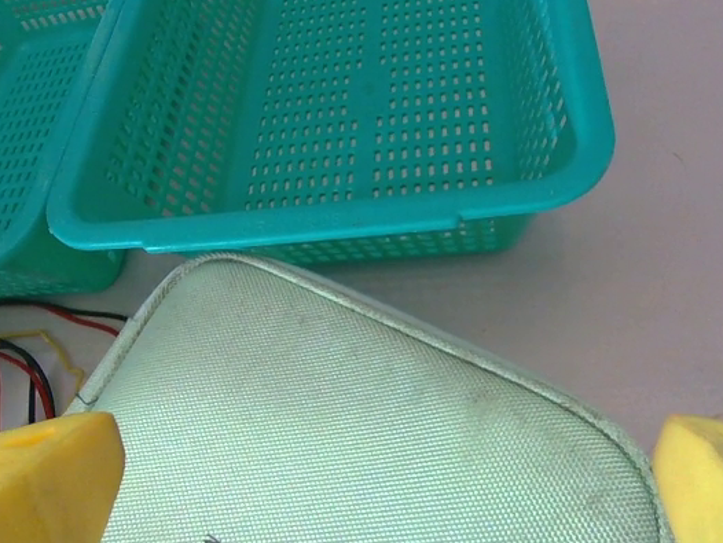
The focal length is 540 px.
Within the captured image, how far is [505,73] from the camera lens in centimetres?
35.9

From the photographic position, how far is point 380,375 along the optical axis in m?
0.20

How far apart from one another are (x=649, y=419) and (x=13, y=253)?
0.31 metres

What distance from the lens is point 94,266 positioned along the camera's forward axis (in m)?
0.34

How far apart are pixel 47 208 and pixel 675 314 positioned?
1.043 ft

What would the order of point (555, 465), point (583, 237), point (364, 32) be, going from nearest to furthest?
1. point (555, 465)
2. point (583, 237)
3. point (364, 32)

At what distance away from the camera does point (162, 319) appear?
23.9 centimetres

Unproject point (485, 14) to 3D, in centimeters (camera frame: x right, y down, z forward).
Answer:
(9.3, -19.2, 39.0)

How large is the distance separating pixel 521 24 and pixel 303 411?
0.26 m

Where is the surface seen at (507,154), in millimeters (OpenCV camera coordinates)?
(91, -73, 330)

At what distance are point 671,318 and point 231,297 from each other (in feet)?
0.71

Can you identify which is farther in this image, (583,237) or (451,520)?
(583,237)

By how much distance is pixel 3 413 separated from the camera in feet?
1.14

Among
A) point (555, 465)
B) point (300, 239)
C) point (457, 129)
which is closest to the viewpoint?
point (555, 465)

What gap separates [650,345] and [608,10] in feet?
0.82

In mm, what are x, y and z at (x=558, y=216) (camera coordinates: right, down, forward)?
(115, -32, 310)

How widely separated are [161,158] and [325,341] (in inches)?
7.31

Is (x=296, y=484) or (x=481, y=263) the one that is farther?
(x=481, y=263)

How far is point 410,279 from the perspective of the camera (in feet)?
1.04

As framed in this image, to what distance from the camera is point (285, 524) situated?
7.55 inches

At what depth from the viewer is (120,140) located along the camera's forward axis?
0.30 metres

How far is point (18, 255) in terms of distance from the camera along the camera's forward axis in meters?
0.26

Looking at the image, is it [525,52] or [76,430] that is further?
[525,52]
